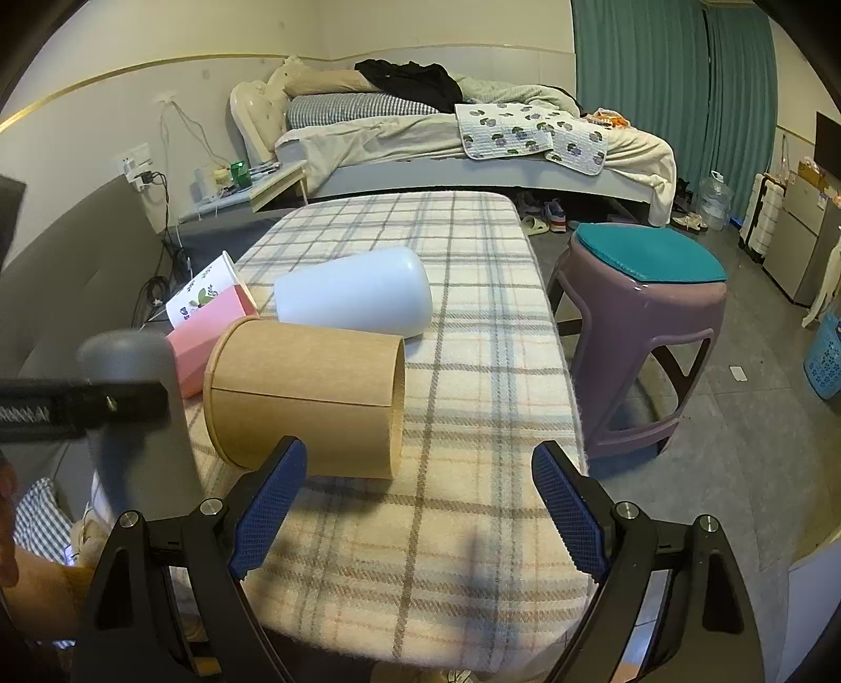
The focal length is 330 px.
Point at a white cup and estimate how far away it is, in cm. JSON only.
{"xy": [355, 300], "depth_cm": 20.2}
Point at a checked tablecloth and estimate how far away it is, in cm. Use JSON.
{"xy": [463, 337], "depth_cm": 24.7}
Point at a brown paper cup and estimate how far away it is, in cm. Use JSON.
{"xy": [308, 397], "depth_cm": 12.6}
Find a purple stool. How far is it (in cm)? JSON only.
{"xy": [642, 337], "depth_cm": 39.4}
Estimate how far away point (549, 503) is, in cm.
9.3
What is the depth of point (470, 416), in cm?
19.6
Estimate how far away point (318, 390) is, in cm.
12.7
